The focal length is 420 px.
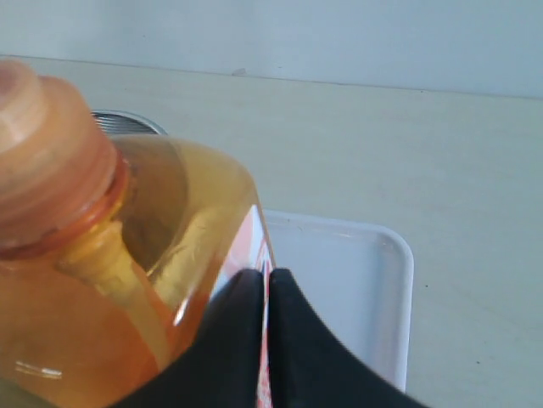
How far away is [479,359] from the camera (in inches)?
10.40

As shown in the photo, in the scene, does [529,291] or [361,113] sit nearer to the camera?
[529,291]

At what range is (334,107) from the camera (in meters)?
0.47

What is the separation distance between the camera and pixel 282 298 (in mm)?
96

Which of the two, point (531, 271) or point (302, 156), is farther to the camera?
point (302, 156)

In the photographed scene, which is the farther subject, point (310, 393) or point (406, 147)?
point (406, 147)

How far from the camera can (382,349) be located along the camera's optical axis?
0.28 m

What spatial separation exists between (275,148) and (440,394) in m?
0.27

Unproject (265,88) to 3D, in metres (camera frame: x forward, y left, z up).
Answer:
(0.519, 0.005, 0.120)

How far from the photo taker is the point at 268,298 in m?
0.10

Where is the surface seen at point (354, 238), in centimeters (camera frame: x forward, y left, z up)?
(34.0, -6.9, -4.3)

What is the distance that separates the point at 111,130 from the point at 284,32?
221mm

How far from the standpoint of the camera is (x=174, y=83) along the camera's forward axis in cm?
55.9

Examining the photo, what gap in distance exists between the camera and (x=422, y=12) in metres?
0.41

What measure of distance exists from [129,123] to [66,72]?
31.9 centimetres

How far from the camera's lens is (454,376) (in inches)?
10.20

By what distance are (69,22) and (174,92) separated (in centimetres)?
18.9
